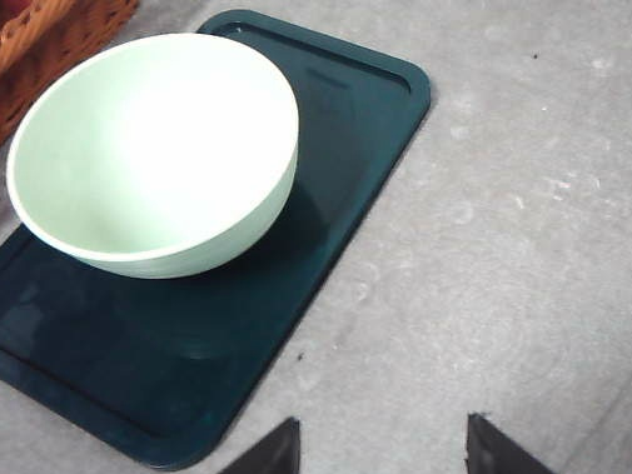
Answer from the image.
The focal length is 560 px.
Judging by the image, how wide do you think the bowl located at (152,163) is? approximately 12.7 centimetres
